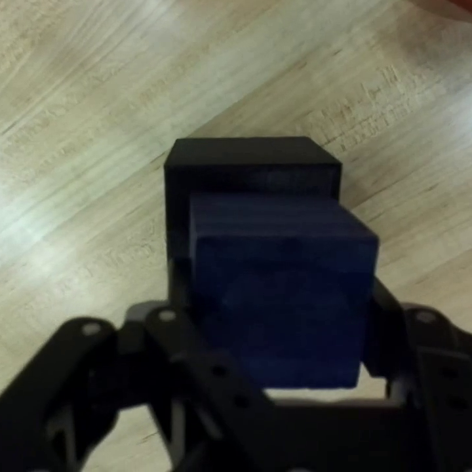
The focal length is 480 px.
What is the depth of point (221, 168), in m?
0.175
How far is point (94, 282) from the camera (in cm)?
27.4
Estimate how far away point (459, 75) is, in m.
0.221
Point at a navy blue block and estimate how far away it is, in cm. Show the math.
Location: (283, 248)
Edge pixels: (191, 289), (371, 294)
Apparent span = √((371 - 191)² + (294 - 289)²) = 180 px
True span ≈ 5.2 cm
Distance from the camera = focal length · true span / apparent span = 480 · 5.2 / 180 = 13.9 cm
